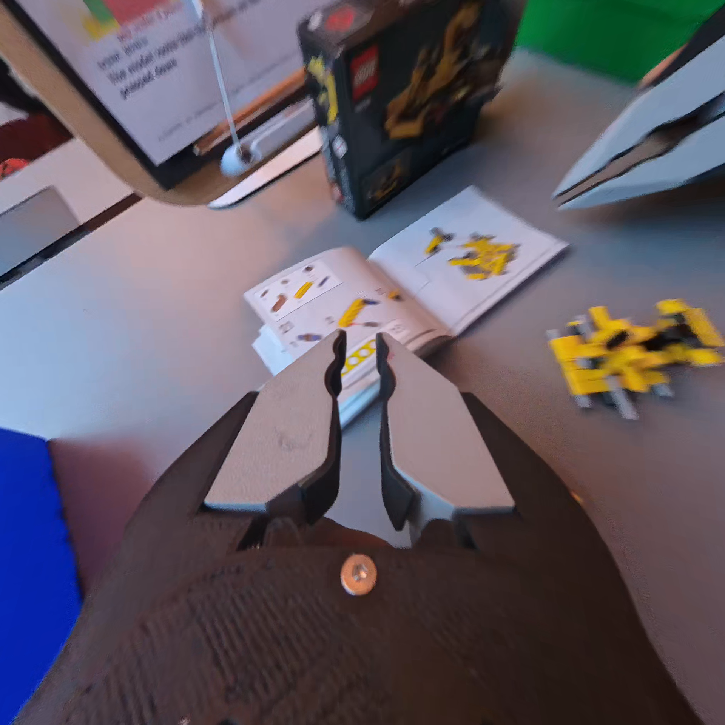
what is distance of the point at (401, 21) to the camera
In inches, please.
6.9 inches.

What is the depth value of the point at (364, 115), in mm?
202 millimetres.

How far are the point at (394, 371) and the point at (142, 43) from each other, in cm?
25.2 centimetres.

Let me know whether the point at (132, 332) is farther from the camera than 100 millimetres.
Yep.

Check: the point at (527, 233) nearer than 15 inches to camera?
Yep.

